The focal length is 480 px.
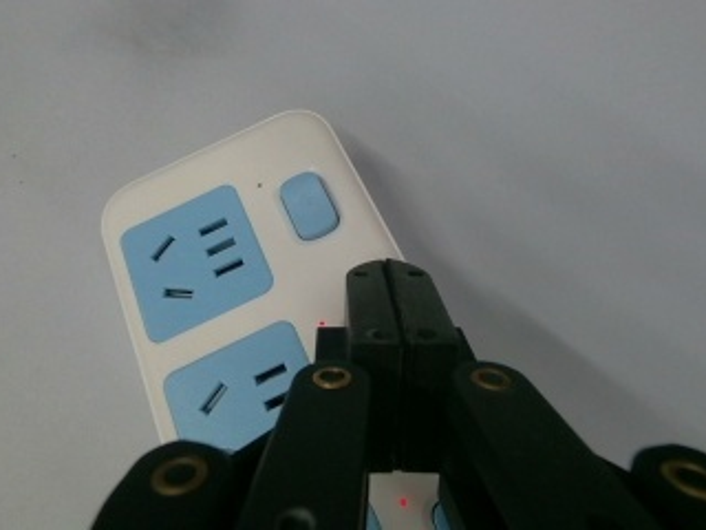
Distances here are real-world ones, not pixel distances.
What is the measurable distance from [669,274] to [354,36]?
13.0cm

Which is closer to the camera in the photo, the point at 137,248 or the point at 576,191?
the point at 137,248

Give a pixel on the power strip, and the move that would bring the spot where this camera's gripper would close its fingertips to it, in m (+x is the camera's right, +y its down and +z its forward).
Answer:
(221, 288), offset (-0.037, -0.001, 0.005)

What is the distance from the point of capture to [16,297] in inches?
6.12

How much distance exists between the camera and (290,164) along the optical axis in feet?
0.419

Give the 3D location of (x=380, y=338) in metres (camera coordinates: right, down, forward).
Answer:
(0.004, 0.012, 0.076)

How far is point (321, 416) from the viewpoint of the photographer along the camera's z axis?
2.46 inches

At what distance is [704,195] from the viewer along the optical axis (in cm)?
14.2

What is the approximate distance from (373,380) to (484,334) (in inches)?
2.72

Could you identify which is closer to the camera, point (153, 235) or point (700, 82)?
point (153, 235)

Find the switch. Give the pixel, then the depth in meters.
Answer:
(307, 204), 0.122 meters

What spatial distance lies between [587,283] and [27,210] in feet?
0.614

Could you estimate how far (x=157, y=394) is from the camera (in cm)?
11.1

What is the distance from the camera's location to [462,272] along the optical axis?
14.3cm

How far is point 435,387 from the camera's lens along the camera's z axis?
0.076 m

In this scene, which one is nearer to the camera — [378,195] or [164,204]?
[164,204]

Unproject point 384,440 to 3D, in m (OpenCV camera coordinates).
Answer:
(0.005, 0.029, 0.078)

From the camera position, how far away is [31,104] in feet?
0.600
